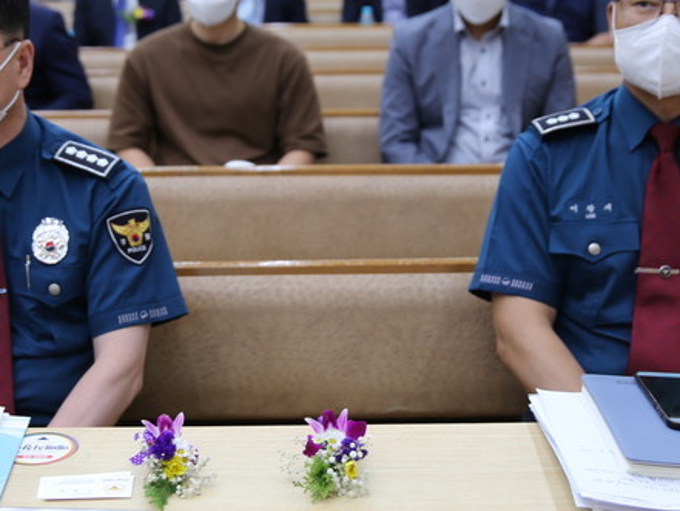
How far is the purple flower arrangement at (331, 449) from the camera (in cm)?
136.4
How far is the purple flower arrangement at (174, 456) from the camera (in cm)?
135.8
